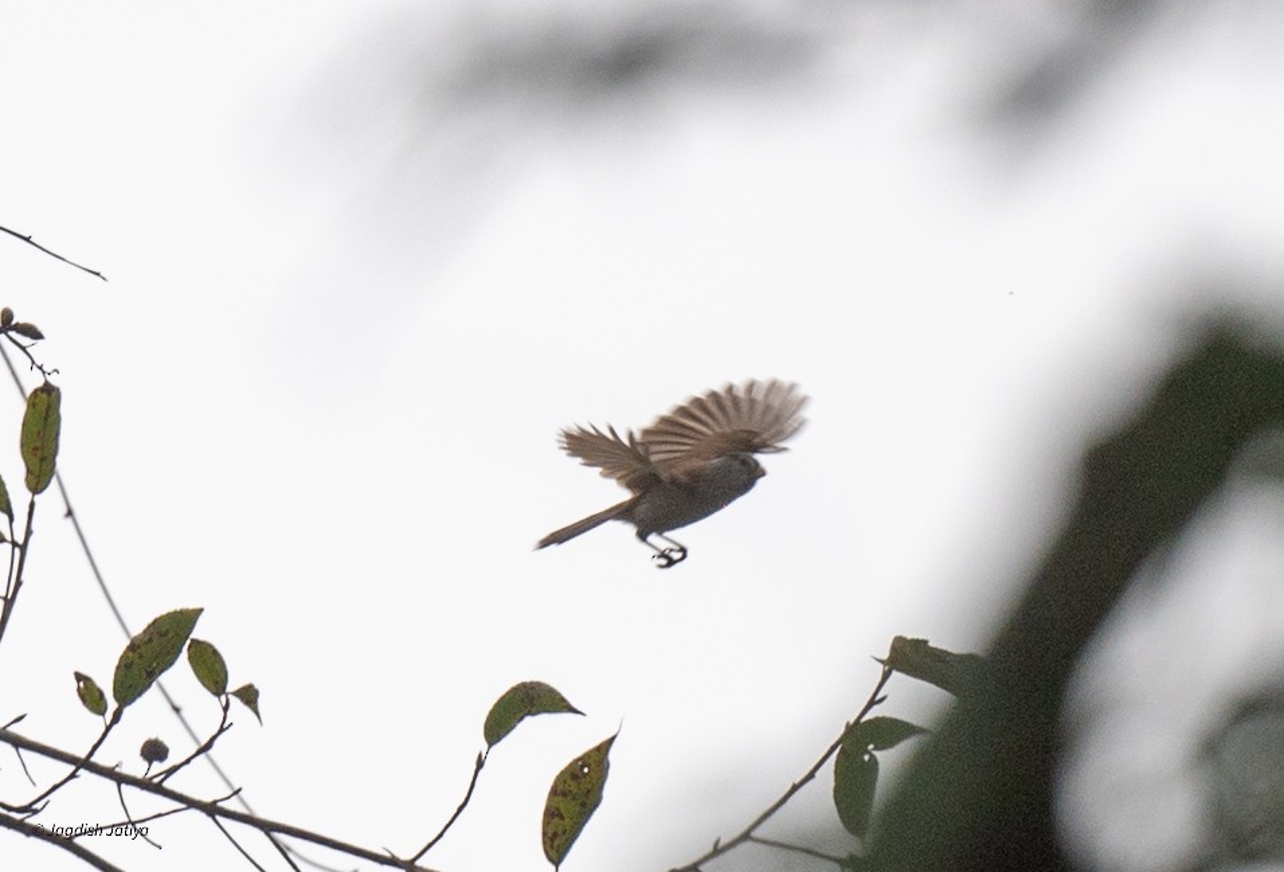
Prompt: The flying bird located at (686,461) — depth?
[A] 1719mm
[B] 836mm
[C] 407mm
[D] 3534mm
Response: [B]

